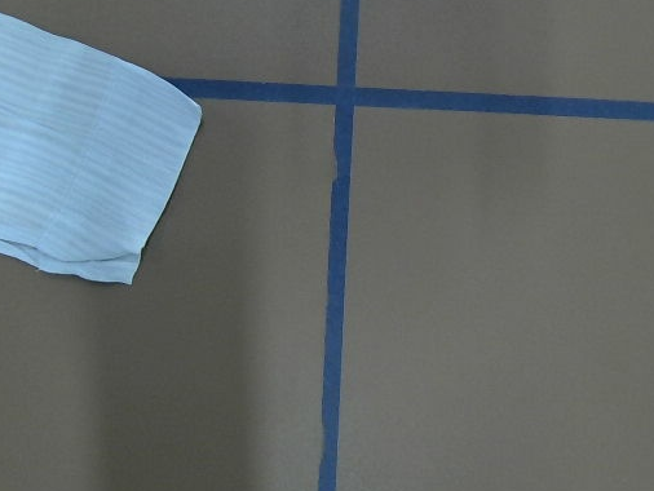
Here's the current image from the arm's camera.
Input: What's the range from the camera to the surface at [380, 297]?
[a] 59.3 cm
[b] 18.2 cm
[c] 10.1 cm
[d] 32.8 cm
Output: d
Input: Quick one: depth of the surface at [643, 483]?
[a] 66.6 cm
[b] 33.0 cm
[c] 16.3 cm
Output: b
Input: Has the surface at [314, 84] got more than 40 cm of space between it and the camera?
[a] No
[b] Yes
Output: a
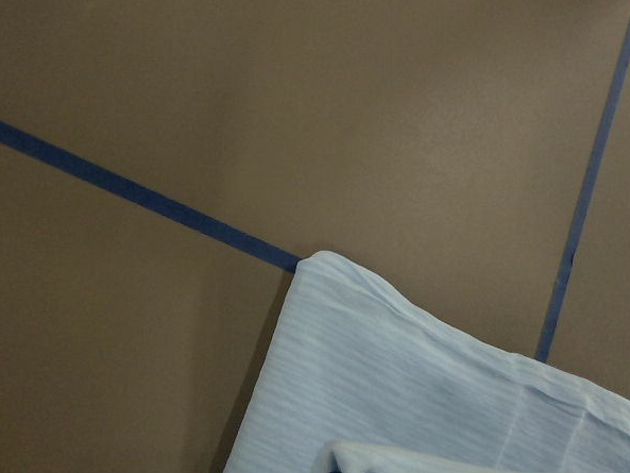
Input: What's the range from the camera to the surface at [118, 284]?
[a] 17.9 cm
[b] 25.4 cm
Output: b
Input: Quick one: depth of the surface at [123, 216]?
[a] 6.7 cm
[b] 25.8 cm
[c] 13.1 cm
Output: b
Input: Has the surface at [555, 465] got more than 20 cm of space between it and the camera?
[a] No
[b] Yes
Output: b
